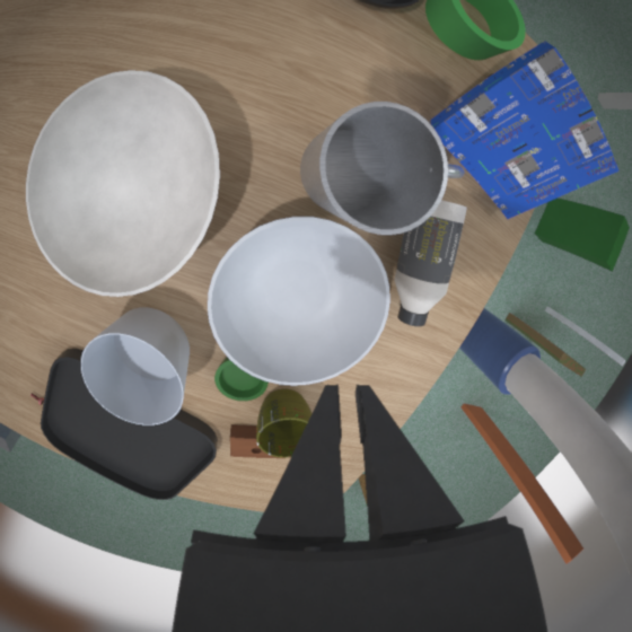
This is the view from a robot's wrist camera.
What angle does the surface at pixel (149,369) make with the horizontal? 0 deg
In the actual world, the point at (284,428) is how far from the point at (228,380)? 9 cm
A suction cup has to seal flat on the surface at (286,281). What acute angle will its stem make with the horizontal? 90 deg
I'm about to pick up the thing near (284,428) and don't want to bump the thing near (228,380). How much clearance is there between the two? 1 cm
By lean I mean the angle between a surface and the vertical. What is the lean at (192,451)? 90 deg
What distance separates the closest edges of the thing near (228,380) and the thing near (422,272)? 15 cm
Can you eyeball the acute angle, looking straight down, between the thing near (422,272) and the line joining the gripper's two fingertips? 84 deg
